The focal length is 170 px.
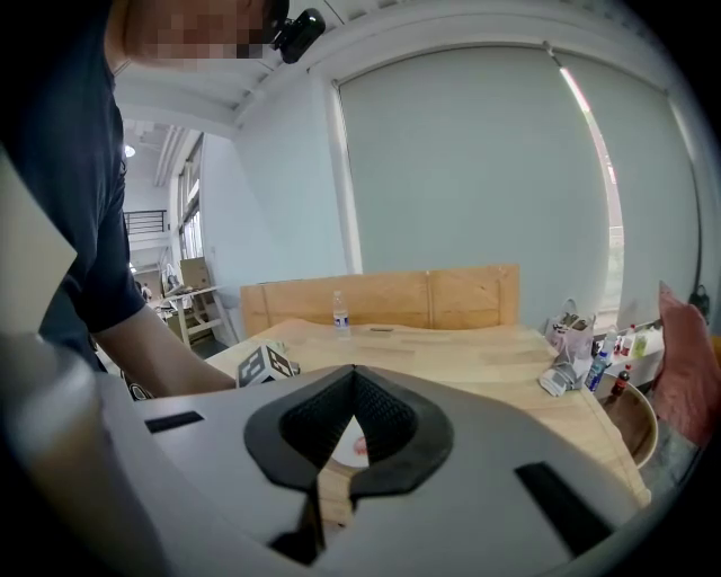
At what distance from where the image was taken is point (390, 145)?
89.2 centimetres

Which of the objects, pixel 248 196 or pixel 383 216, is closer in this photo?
pixel 383 216

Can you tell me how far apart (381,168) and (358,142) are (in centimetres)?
27.4

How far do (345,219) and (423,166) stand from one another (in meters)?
0.569

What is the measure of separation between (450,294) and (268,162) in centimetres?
161.4

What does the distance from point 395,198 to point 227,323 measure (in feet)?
5.940

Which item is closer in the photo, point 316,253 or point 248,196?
point 316,253

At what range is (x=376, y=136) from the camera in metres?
0.908

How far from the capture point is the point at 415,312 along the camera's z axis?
2.674 feet

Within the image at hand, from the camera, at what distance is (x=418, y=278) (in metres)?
0.782

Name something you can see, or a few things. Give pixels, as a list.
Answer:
- plate (345,447)

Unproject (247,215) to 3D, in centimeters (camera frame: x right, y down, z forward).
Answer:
(-103.9, -63.8, 133.7)

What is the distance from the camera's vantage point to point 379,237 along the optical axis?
105.0 cm

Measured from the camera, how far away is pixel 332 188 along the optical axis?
929mm

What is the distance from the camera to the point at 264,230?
4.133ft

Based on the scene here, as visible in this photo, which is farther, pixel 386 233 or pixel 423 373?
pixel 386 233

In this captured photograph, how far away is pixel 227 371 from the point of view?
0.564 m

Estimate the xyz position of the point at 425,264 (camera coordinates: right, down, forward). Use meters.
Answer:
(0.386, -0.125, 0.974)
